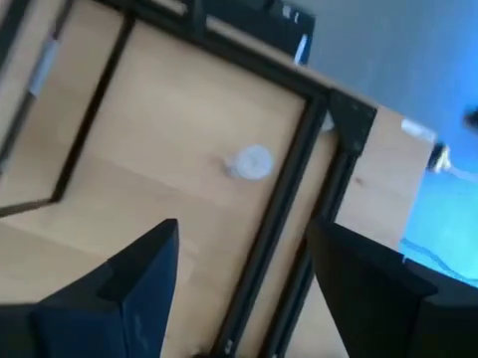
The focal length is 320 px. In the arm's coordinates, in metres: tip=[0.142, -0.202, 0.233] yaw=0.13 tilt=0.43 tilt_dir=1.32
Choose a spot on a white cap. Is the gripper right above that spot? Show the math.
White cap: pixel (251, 164)
Where the gripper would land: (187, 202)
Error right in the image ≈ 0.054 m
Error up in the image ≈ 0.037 m
Image right, in the arm's axes = (cos(yaw), sin(yaw)) = (cos(0.13), sin(0.13)) = (0.992, 0.130)
Image up, in the arm's axes = (-sin(yaw), cos(yaw)) = (-0.130, 0.992)
Move = error right × image right + error up × image up = 0.054 × (0.992, 0.130) + 0.037 × (-0.130, 0.992) = (0.049, 0.044) m
Target = tip + move = (0.142, -0.202) + (0.049, 0.044) = (0.191, -0.158) m
Distance to move = √(0.049² + 0.044²) = 0.066 m
Lined up (within 0.02 m)? 0.066 ≥ 0.02, so no
